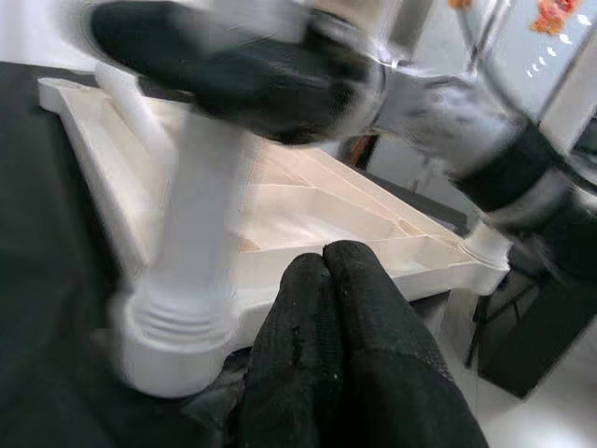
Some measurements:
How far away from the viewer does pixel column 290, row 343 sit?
It's 0.06 m away.
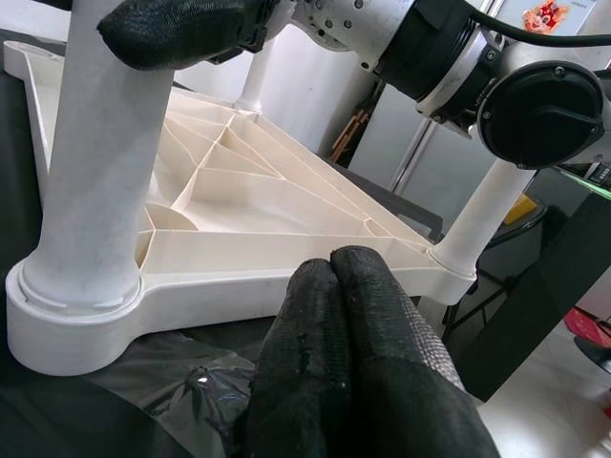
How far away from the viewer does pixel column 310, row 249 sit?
It's 0.29 m away.
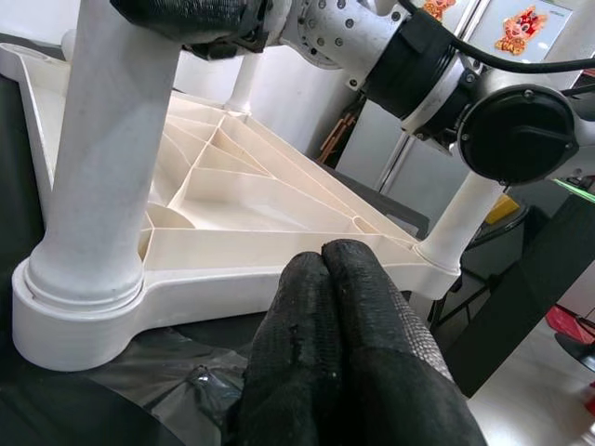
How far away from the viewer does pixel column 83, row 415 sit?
It's 0.17 m away.
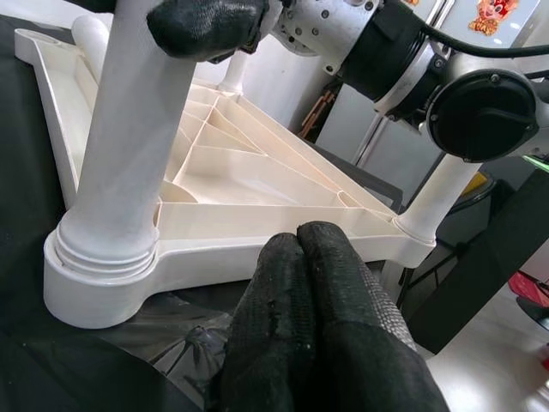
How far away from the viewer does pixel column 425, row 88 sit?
It's 0.24 m away.
